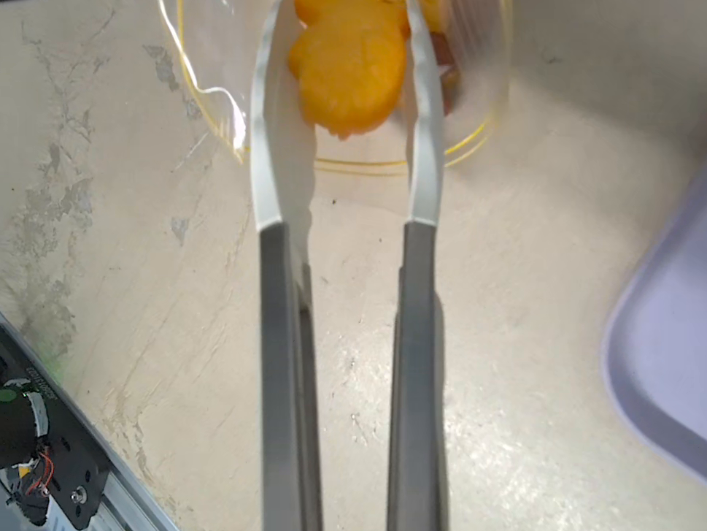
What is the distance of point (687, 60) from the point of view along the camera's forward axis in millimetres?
176

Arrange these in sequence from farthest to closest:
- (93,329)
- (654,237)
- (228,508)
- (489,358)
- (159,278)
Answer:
1. (93,329)
2. (159,278)
3. (228,508)
4. (489,358)
5. (654,237)

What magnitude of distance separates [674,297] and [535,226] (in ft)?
0.180

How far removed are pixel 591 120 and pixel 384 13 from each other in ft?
0.293

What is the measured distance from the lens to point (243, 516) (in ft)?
0.970

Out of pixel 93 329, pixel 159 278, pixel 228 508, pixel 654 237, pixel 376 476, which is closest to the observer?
pixel 654 237

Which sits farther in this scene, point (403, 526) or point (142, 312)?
point (142, 312)

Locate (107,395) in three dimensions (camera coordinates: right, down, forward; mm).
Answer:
(-189, 94, 371)

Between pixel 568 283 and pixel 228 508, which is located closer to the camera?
pixel 568 283

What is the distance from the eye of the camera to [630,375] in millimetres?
183

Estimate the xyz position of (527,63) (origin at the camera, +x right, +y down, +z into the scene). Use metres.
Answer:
(0.069, -0.074, 0.204)

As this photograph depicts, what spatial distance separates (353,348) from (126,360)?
0.198m

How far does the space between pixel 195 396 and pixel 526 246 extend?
225mm

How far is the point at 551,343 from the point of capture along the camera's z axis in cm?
19.9

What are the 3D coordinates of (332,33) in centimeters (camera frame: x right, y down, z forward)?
(-0.7, -6.6, 16.0)

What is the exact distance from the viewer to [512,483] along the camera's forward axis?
0.681 feet

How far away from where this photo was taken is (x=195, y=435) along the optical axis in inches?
12.51

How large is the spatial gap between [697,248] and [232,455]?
260 millimetres

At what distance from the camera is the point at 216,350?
305 mm

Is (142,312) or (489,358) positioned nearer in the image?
(489,358)

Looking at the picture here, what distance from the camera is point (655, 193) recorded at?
0.180 m

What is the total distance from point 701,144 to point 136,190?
1.039 feet

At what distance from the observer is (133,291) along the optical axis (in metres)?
0.348
